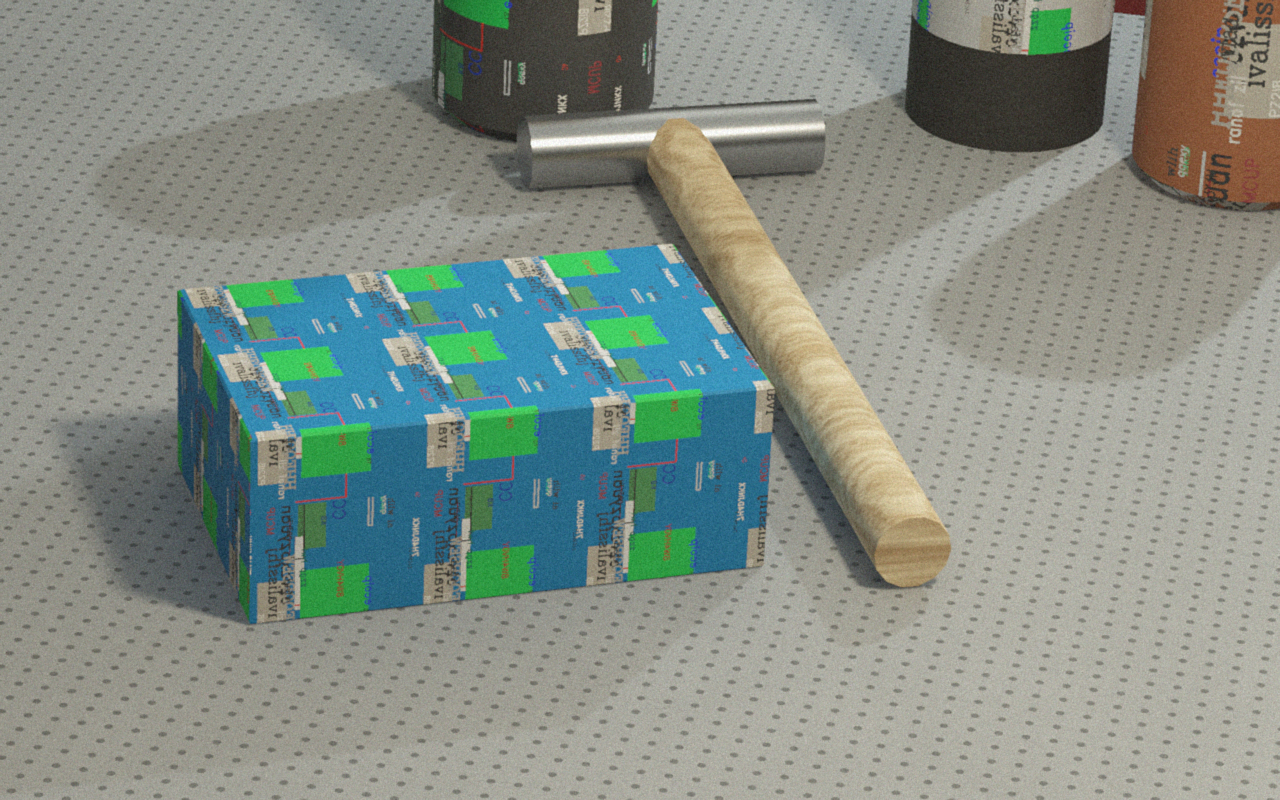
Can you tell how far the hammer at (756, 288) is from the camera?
1.60 metres.
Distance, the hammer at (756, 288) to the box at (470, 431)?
0.20 metres.
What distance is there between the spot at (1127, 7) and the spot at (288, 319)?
2.38 metres.
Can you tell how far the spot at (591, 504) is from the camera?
1.45 metres.
